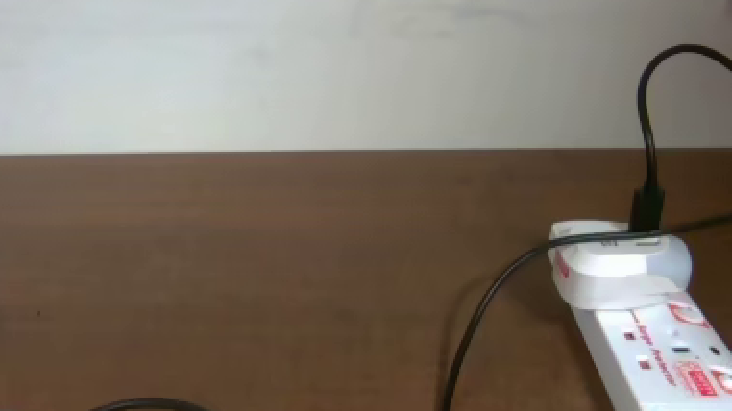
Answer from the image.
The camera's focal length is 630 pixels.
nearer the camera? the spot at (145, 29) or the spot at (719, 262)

The spot at (719, 262) is closest.

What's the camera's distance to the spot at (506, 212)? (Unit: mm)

The camera is 518mm from the spot at (506, 212).

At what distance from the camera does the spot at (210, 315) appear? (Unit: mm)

Roughly 394mm from the viewpoint.

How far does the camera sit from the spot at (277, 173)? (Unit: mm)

Its depth is about 582mm.

